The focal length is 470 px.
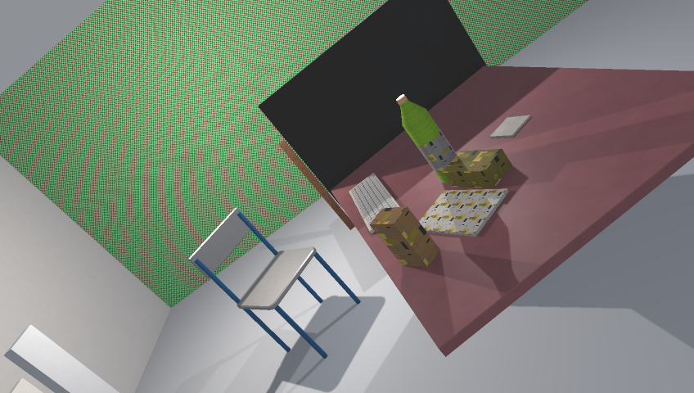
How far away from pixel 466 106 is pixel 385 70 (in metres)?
0.40

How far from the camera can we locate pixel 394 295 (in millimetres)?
2658

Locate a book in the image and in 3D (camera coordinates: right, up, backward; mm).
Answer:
[462,211], at (321, -42, -1307)

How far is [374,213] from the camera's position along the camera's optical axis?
164.7cm

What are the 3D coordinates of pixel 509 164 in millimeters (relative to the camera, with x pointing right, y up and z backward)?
(461, 92, -1340)

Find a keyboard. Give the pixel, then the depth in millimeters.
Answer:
(371, 199), 1754 millimeters

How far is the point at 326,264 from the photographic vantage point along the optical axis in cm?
270.6

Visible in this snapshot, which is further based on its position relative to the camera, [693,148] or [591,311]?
[591,311]

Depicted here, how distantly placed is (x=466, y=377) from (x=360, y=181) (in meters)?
0.91

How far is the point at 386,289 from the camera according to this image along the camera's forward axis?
9.033ft

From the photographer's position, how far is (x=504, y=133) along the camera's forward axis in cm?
151.1

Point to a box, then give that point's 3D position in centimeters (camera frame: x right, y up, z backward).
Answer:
[405,237], at (14.7, -10.2, -118.8)

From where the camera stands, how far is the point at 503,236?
112.9cm

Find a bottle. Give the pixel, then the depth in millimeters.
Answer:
(426, 136), 1436 millimeters

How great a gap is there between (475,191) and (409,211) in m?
0.26

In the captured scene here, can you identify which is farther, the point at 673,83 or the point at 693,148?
the point at 673,83

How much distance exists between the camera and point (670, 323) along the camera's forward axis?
5.121 ft

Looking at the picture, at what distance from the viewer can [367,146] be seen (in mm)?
2147

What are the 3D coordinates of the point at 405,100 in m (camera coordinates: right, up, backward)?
(0.176, 0.289, -1.420)

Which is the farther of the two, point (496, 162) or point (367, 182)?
point (367, 182)

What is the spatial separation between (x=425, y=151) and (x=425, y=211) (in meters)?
0.19
